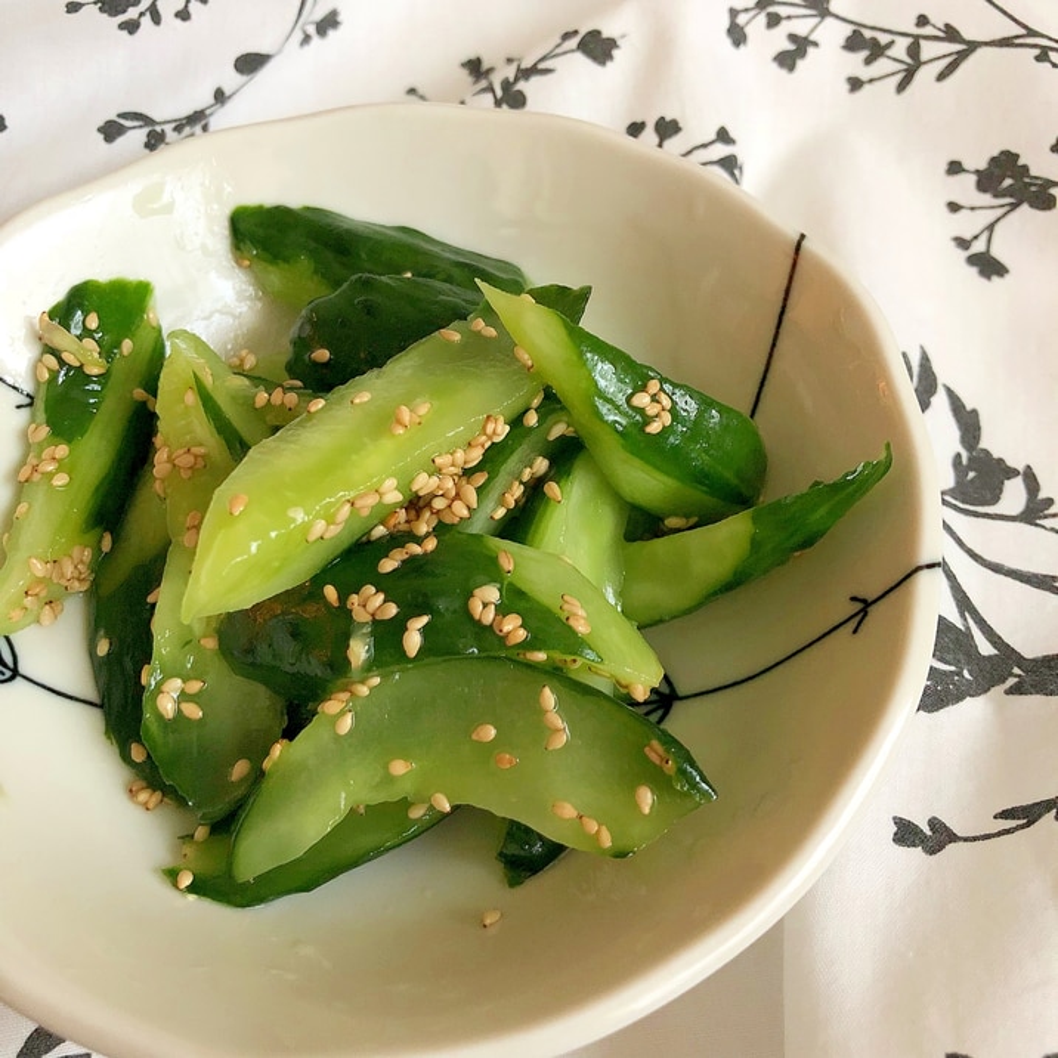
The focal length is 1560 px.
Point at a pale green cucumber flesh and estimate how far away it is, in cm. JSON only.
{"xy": [346, 467], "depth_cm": 19.6}
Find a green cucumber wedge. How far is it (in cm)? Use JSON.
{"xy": [476, 760], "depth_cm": 19.4}
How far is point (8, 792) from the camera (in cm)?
20.1
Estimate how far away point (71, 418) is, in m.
0.222
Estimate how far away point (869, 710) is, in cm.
19.3
